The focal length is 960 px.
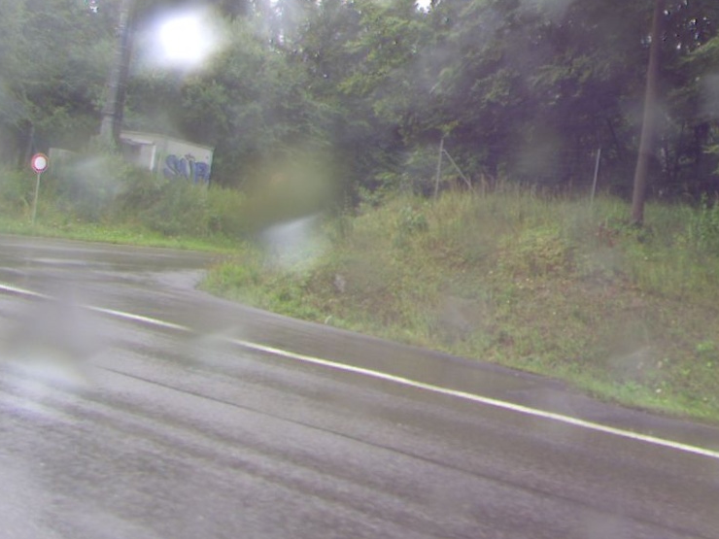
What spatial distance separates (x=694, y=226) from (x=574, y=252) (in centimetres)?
384

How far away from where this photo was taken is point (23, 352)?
32.9 ft

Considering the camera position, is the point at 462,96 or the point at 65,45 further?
the point at 65,45

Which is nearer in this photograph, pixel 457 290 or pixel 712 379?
pixel 712 379

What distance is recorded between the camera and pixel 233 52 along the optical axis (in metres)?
51.5

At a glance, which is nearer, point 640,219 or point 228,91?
point 640,219

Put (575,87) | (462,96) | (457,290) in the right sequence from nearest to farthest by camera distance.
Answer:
(457,290) → (575,87) → (462,96)

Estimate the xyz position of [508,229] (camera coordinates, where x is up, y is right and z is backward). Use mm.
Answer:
(816, 3214, -20309)

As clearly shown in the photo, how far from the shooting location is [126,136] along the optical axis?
46128mm

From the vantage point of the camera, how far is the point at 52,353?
9750 mm

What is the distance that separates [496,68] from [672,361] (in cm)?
1556

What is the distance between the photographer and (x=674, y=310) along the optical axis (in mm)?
14558

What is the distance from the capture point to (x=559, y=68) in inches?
871

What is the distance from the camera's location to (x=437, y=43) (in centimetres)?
2559

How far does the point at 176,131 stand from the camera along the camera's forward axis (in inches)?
2036

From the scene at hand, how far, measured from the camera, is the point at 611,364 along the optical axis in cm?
1351

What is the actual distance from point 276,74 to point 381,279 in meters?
35.7

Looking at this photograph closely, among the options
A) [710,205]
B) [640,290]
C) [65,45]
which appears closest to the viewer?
[640,290]

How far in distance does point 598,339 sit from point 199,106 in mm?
38533

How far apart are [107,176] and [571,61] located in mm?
22021

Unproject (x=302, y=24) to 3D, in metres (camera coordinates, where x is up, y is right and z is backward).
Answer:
(15.09, -3.37, -63.13)

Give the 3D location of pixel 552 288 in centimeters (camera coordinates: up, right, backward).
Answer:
(-32, 334, -1626)

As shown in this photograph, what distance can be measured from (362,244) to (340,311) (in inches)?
128
